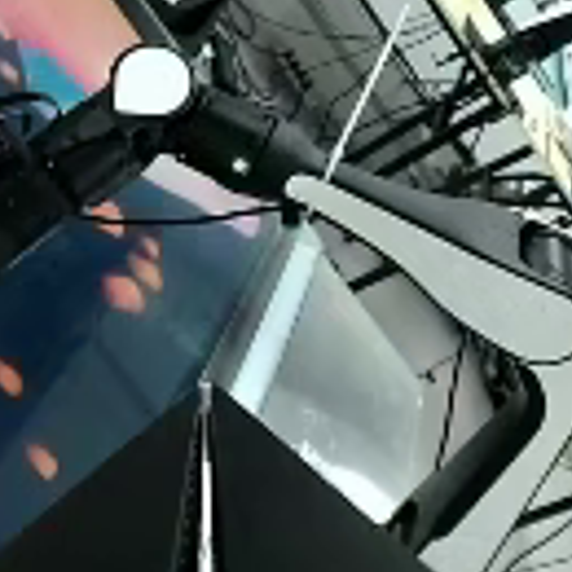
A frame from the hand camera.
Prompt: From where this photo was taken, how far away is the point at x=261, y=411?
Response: 103.2 centimetres

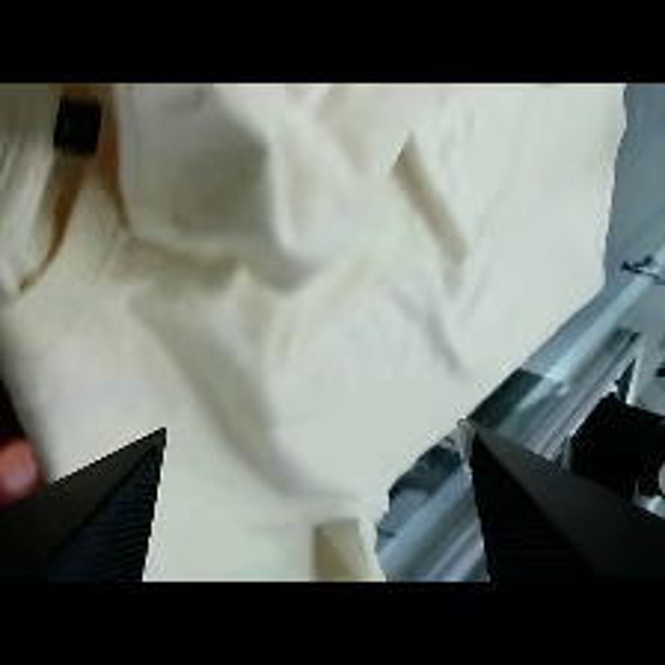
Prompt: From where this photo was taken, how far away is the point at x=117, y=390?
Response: 27.6 centimetres

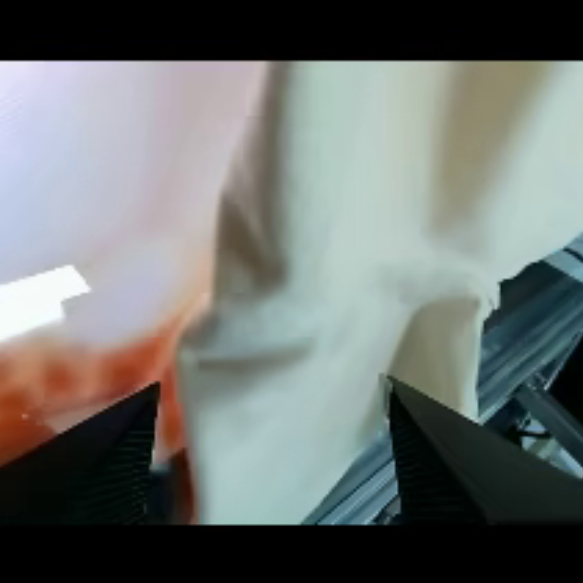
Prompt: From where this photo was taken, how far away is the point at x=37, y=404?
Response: 15.5 centimetres

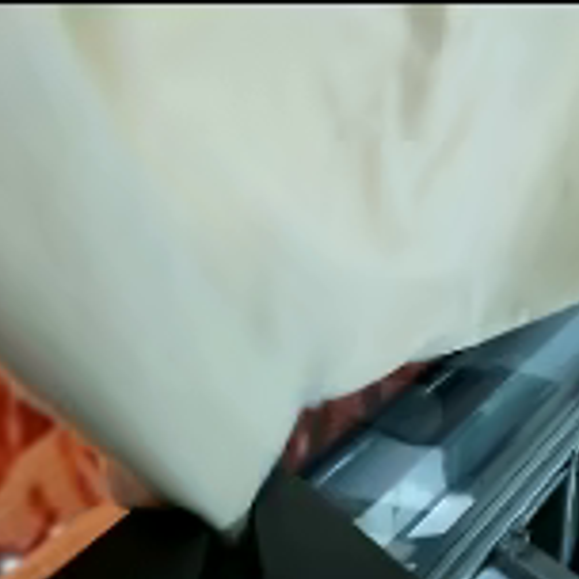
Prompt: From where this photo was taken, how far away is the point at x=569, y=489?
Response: 68.5 centimetres

